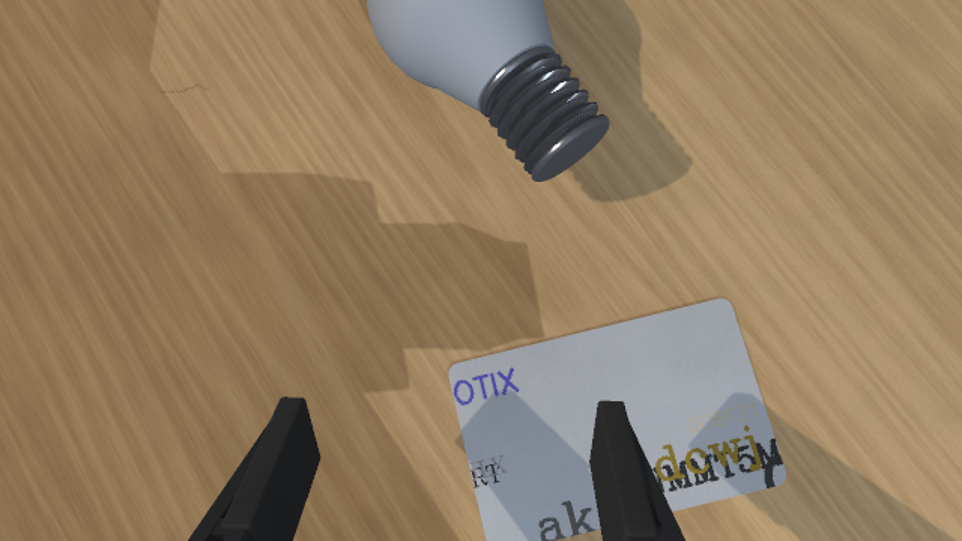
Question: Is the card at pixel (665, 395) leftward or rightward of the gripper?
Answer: Hmm, right.

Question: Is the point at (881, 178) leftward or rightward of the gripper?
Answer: Hmm, right.

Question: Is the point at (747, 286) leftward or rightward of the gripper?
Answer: Hmm, right.

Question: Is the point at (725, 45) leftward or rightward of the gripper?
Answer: Hmm, right.

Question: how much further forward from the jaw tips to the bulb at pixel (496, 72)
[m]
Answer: 0.062 m more.

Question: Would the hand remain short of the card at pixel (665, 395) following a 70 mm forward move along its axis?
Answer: No.

